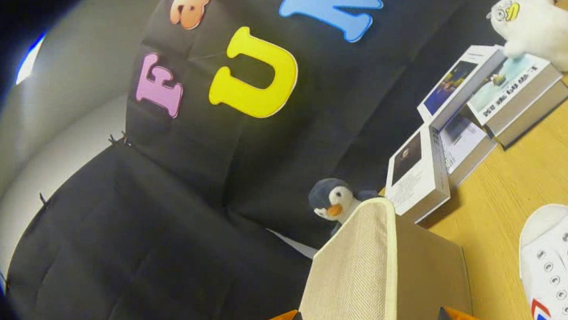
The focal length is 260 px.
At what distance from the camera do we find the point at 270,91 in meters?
0.92

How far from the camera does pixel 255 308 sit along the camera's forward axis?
909 millimetres

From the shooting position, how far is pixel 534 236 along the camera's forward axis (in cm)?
15.7

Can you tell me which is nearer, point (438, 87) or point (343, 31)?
point (438, 87)

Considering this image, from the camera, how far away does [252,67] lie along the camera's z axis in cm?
89.4

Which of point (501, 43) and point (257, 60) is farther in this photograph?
point (257, 60)

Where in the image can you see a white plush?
[543,29]

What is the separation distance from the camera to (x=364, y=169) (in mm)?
954

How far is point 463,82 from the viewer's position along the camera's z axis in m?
0.42

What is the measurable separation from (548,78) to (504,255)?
312 millimetres

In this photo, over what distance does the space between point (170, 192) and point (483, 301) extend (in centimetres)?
128.9

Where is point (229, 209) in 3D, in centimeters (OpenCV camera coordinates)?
(-27.8, 26.2, 128.4)

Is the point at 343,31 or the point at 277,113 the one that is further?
the point at 277,113

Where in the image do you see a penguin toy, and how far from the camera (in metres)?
(335,201), 0.583 metres

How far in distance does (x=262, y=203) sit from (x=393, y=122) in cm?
72.2

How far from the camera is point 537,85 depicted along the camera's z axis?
0.24 m

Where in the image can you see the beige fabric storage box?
[371, 297]

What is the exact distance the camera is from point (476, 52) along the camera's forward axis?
439 millimetres

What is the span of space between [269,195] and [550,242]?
1105 mm

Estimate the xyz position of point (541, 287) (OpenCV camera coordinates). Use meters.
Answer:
(0.216, 0.119, 0.118)
